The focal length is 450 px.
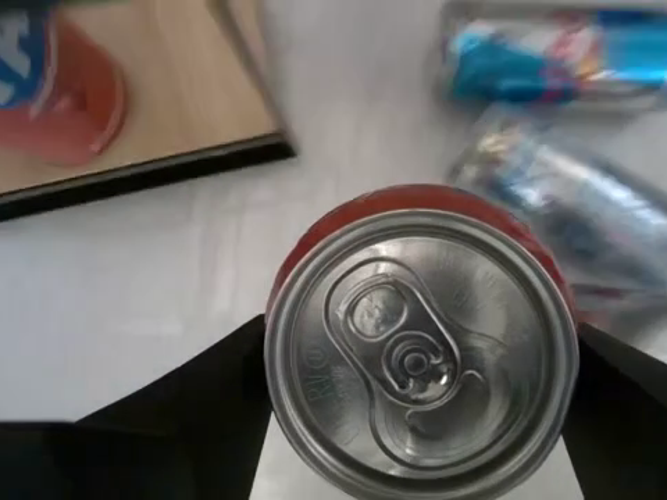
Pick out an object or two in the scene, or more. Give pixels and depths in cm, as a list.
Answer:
- red can (421, 353): 7.6 cm

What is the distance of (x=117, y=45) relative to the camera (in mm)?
228

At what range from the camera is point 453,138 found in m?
0.267

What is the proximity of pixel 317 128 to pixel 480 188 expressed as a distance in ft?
0.340

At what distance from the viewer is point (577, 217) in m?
0.216

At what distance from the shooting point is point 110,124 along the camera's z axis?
0.692 ft

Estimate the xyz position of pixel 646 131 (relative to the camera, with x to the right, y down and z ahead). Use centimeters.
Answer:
(19.2, -7.3, 26.4)

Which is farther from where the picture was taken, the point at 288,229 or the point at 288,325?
the point at 288,229

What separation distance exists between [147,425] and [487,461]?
0.176 ft

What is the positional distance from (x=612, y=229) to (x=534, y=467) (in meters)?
0.182

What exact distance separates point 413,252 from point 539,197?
16.7cm

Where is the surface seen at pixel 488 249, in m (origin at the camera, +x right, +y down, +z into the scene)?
(0.026, 0.000, 0.074)

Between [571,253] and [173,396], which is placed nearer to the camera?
[173,396]

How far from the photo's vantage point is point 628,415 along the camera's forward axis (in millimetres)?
66

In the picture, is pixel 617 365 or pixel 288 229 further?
pixel 288 229

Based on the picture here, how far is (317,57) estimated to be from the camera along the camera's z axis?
10.64 inches

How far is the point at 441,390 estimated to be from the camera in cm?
7.6

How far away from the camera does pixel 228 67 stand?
0.226m
